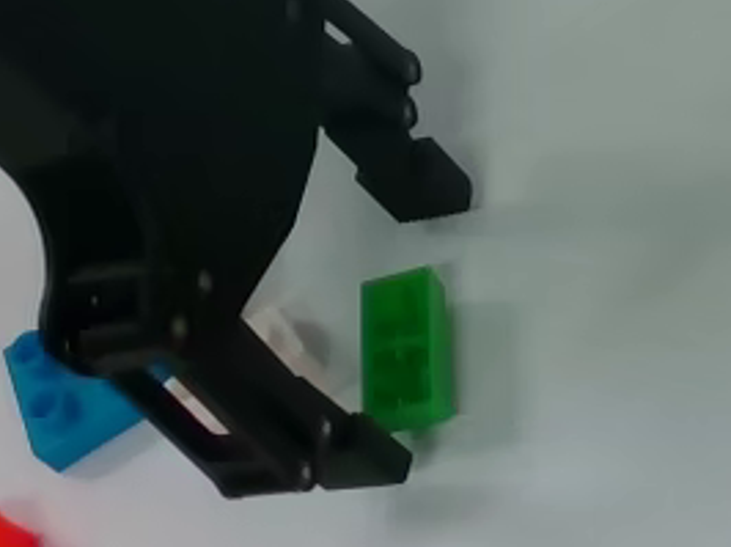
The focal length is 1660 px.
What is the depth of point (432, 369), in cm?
33.0
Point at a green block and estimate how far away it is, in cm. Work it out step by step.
Location: (405, 353)
Edge pixels: (361, 351), (454, 351)
Apparent span = 454 − 361 = 93 px
Real span ≈ 1.9 cm
Distance from the camera = focal length × real span / apparent span = 1660 × 1.9 / 93 = 33.9 cm
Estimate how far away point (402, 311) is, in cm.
33.8
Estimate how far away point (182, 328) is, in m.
0.26
